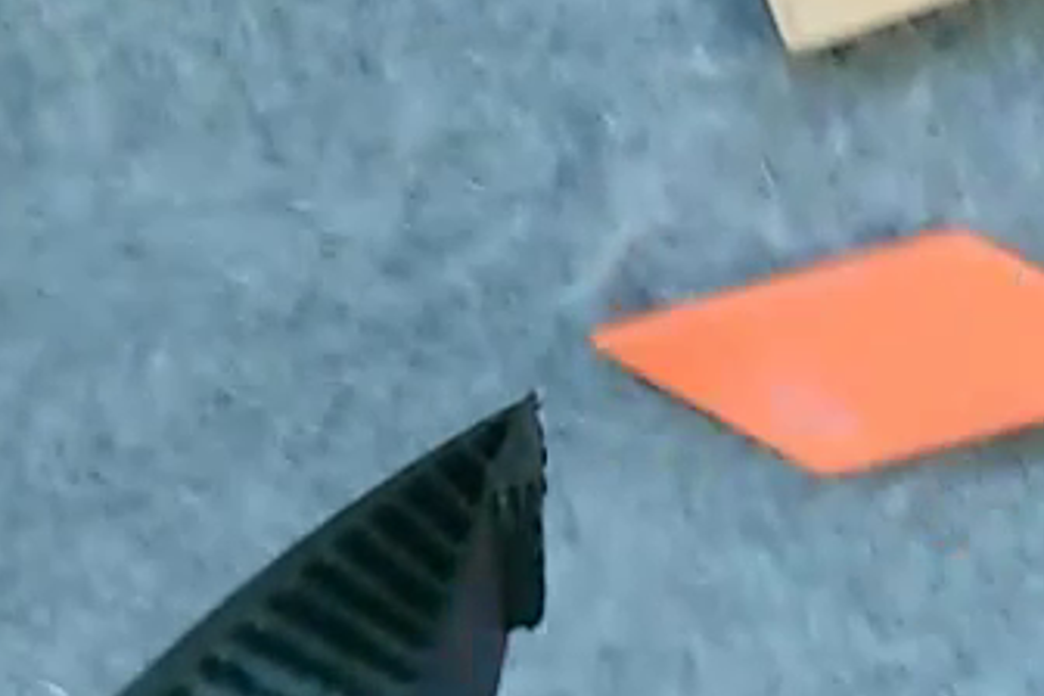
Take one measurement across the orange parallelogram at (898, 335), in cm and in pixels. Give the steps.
Real size: about 2.5 cm
Edges: (877, 250), (929, 452)
Size in the image = sqrt((929 - 877)^2 + (452 - 250)^2) = 209 px
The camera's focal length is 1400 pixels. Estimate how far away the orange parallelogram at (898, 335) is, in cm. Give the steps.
Distance from the camera = focal length * real size / size in the image = 1400 * 2.5 / 209 = 16.7 cm
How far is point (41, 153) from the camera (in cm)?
19.3
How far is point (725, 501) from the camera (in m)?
0.18
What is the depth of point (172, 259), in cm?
19.3
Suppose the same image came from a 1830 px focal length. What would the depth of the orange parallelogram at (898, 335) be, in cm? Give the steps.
Distance from the camera = focal length * real size / size in the image = 1830 * 2.5 / 209 = 21.9 cm
